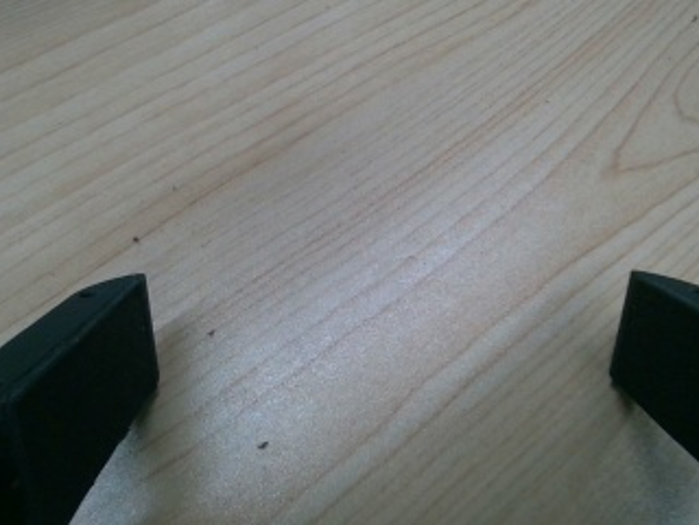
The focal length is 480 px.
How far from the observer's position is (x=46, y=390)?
5.6 cm

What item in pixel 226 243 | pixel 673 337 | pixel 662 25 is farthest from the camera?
pixel 662 25

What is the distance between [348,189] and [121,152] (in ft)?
0.19

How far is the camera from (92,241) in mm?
103

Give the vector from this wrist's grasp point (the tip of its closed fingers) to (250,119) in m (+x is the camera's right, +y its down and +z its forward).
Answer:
(-0.031, -0.044, 0.007)

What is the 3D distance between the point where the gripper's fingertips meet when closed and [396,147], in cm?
3.7

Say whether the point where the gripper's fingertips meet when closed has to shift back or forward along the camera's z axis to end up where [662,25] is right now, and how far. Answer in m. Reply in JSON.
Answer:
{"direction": "forward", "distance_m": 0.030}

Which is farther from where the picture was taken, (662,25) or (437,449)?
(662,25)

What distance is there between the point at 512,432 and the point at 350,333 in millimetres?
36

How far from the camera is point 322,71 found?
130 mm

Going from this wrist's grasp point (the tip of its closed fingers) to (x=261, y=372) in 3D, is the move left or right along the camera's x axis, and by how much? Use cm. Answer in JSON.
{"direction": "left", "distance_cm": 2.3}

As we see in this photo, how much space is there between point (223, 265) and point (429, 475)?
5.9cm

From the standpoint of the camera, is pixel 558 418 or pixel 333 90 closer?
pixel 558 418

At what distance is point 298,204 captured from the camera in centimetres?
11.0

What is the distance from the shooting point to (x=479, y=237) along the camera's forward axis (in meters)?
0.11

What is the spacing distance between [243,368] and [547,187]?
8.2cm

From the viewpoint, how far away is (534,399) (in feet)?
0.30

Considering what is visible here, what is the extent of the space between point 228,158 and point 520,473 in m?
0.09

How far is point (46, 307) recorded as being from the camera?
95 millimetres

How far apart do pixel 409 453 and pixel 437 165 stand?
0.07m

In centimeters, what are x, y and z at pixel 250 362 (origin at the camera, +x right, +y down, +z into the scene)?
(-2.0, 2.0, 9.3)

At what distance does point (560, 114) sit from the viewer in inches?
4.96

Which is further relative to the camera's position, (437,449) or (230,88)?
(230,88)

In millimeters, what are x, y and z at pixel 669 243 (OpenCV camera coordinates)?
(72, -4, 109)

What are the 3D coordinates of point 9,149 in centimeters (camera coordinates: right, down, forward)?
(-8.4, -2.8, 11.3)

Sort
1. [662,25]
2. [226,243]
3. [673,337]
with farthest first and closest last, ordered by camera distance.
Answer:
[662,25], [226,243], [673,337]

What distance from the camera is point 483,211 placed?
11.2 centimetres
